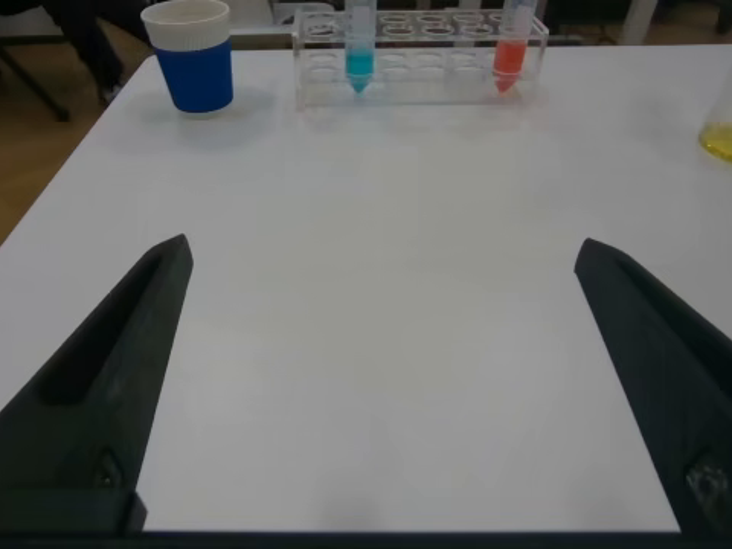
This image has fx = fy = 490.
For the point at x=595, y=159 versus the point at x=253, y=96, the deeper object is the point at x=253, y=96.
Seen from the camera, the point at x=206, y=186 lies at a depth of 39.7 cm.
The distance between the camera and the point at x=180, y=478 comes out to 22.7 cm.
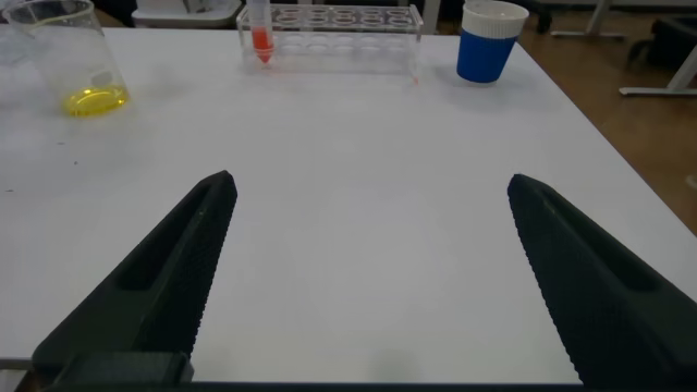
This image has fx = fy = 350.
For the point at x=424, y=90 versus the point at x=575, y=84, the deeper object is the point at x=575, y=84.
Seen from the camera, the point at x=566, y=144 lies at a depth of 38.8 cm.
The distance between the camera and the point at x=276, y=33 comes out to 48.2 cm.
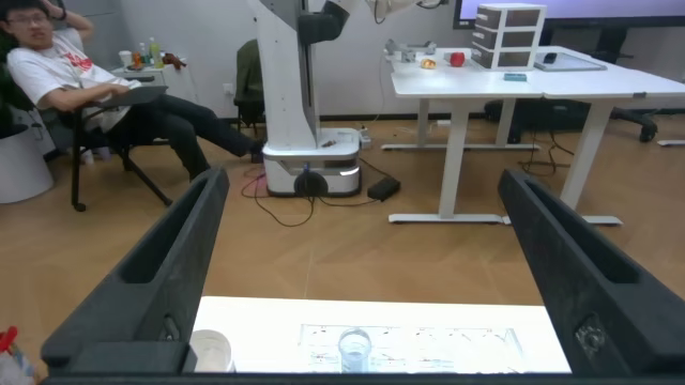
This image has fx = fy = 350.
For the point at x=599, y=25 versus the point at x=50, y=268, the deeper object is the point at x=599, y=25.
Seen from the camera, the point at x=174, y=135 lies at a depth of 190.3 cm.
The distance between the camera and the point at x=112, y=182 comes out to 241.9 cm.
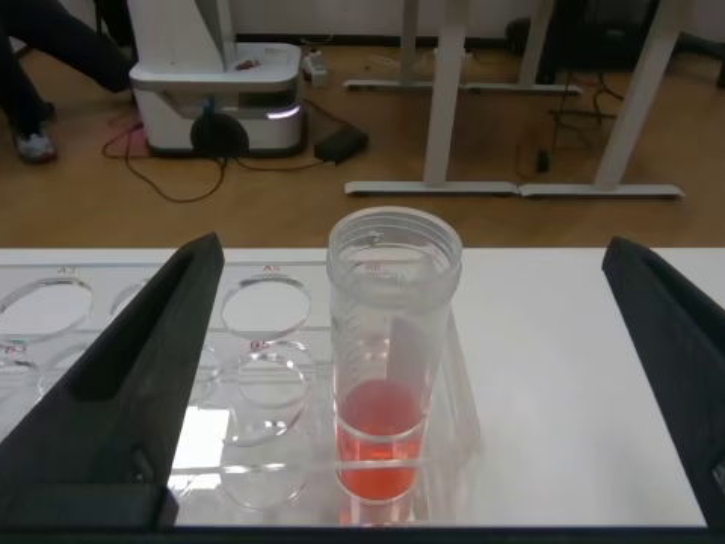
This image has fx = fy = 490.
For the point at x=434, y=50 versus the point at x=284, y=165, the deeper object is the point at x=434, y=50.
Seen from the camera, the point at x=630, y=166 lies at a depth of 184.4 cm.
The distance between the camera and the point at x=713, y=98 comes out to 238.3 cm.
